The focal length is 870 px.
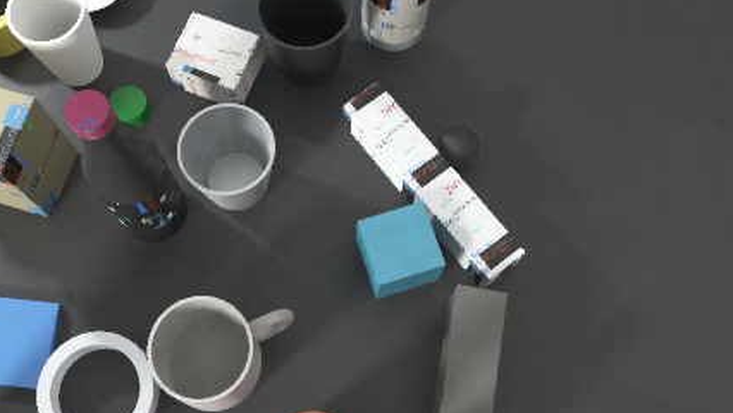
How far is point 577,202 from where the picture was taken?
804 millimetres

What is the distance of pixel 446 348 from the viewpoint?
2.365 feet

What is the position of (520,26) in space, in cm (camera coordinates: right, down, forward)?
(14.9, -17.5, 85.6)

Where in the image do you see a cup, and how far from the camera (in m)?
(305, 21), 0.825 m

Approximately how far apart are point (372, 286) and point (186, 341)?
0.170 meters

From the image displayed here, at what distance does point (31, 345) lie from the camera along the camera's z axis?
2.422 feet

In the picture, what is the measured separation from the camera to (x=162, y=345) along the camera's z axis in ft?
2.332

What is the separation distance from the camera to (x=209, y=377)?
2.431ft

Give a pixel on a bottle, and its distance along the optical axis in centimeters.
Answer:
[126, 169], 62.9 centimeters

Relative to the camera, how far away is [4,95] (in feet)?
2.246

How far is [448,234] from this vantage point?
0.757 metres

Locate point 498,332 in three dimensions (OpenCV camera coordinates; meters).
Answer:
(0.104, 0.101, 0.705)

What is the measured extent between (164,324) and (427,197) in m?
0.247

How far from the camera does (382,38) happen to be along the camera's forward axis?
0.824m
